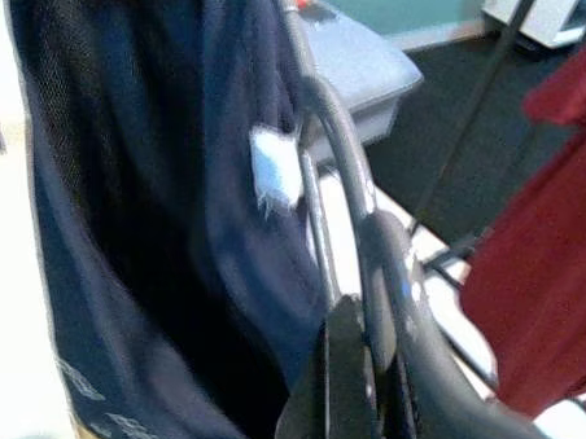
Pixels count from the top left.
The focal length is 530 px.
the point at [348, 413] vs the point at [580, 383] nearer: The point at [348, 413].
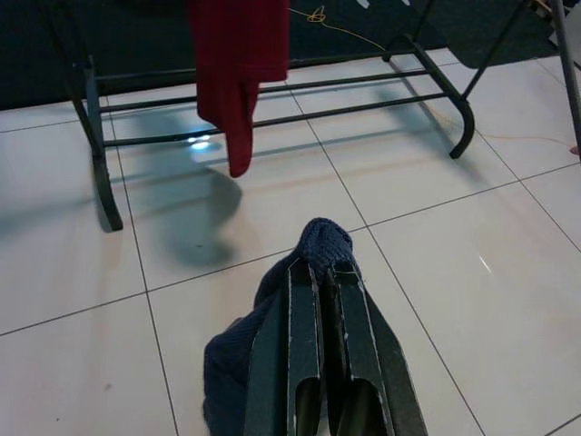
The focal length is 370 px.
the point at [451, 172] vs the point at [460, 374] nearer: The point at [460, 374].
